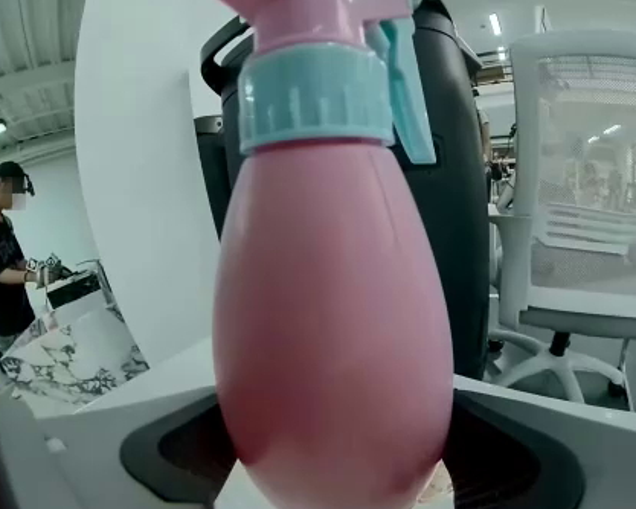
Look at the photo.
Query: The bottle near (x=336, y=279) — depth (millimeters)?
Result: 43 millimeters
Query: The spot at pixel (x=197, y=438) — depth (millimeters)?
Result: 49 millimeters
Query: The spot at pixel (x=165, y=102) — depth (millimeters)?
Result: 396 millimeters
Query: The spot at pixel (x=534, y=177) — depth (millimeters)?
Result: 304 millimeters
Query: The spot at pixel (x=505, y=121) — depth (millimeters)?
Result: 3623 millimeters
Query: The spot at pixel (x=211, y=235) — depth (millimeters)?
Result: 494 millimeters
